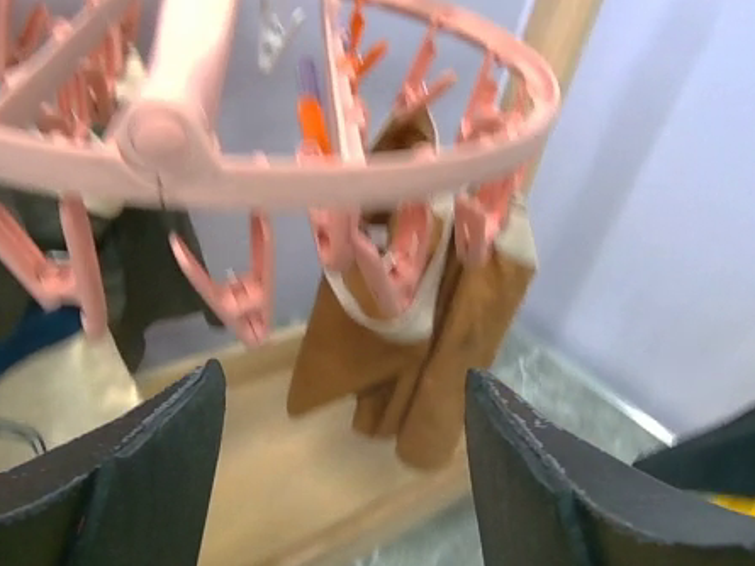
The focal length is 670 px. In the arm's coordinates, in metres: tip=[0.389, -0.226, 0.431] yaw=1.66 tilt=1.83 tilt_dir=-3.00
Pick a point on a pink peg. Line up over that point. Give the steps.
Pink peg: at (56, 282)
Spot straight below the gripper: below the picture
Gap right in the picture: about -0.099 m
Gap up in the picture: about 0.084 m
Picture right, in the arm's axes = (cos(yaw), sin(yaw)) = (cos(1.66), sin(1.66)) = (-0.089, 0.996)
Picture up, in the arm's axes = (-sin(yaw), cos(yaw)) = (-0.996, -0.089)
Move = gap right * picture right + gap up * picture up = -0.099 * (-0.089, 0.996) + 0.084 * (-0.996, -0.089) = (-0.075, -0.106) m
Goal = tip + move = (0.389, -0.226) + (-0.075, -0.106) = (0.314, -0.332) m
Distance to move = sqrt((-0.075)^2 + (-0.106)^2) = 0.130 m
Already lined up (within 0.02 m)? 0.130 >= 0.02, so no
